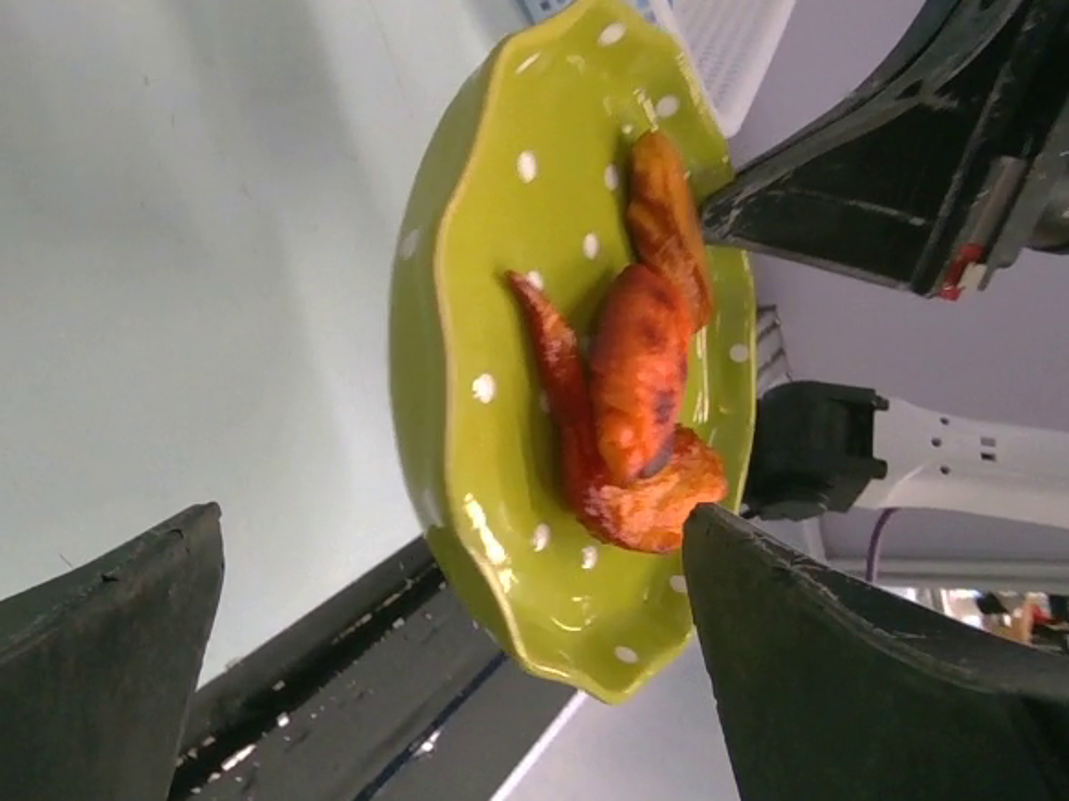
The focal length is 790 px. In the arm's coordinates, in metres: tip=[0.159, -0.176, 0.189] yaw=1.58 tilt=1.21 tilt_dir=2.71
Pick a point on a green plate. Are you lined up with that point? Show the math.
Green plate: pixel (580, 605)
Going straight down, the gripper lands at: (48, 521)
Gap right in the picture ≈ 0.083 m
Gap up in the picture ≈ -0.024 m
Picture right, in the arm's axes = (cos(yaw), sin(yaw)) = (cos(1.58), sin(1.58)) = (-0.009, 1.000)
Picture up, in the arm's axes = (-sin(yaw), cos(yaw)) = (-1.000, -0.009)
Move = gap right × picture right + gap up × picture up = 0.083 × (-0.009, 1.000) + (-0.024) × (-1.000, -0.009) = (0.023, 0.083) m
Goal = tip + move = (0.159, -0.176) + (0.023, 0.083) = (0.182, -0.093) m
Length of the move = √(0.023² + 0.083²) = 0.086 m
Lined up (within 0.02 m)? 0.086 ≥ 0.02, so no
